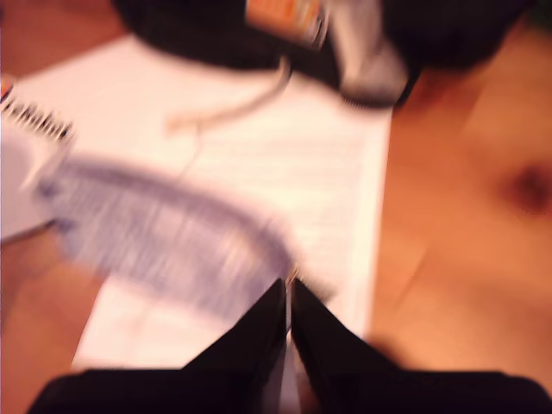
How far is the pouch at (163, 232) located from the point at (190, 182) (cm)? 4.8 cm.
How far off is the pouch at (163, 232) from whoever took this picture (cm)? 31.8 cm.
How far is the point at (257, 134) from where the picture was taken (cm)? 34.0 cm.
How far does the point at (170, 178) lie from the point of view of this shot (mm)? 342 mm.
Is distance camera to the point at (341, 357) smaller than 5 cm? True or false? False.
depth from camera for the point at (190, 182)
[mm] 335 mm.
